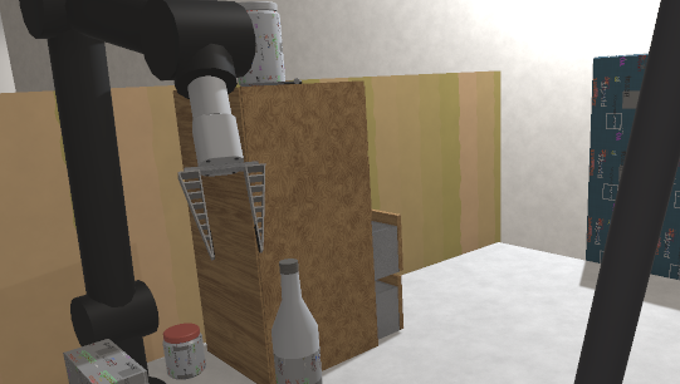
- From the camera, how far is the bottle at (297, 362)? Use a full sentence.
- Seen from the camera, the bottle at (297, 362) lies at a depth of 917 millimetres.
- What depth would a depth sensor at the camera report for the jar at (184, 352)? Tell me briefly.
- The jar at (184, 352) sits 1175 millimetres from the camera.
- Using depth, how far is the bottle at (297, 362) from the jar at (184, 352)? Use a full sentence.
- The actual distance between the bottle at (297, 362) and the jar at (184, 352) is close to 359 millimetres.
